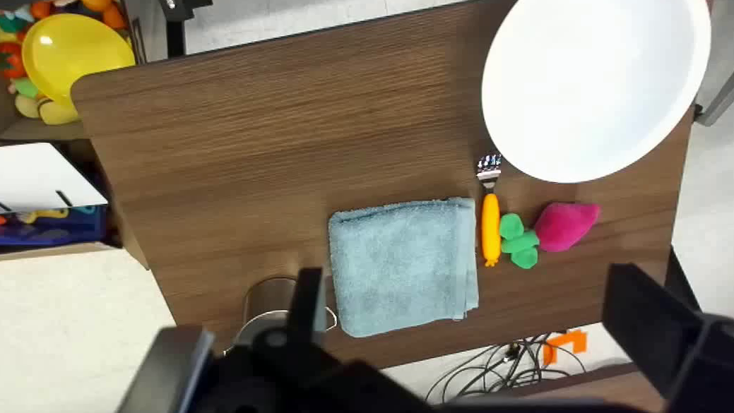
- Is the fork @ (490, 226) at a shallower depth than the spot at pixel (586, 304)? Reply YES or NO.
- YES
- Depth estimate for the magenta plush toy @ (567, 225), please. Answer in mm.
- about 572mm
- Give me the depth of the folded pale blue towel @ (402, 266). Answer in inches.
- about 23.8in
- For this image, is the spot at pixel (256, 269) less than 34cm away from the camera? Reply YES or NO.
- NO
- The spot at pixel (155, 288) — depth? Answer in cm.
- about 139.2cm
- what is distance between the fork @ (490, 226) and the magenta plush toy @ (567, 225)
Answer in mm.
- about 84mm
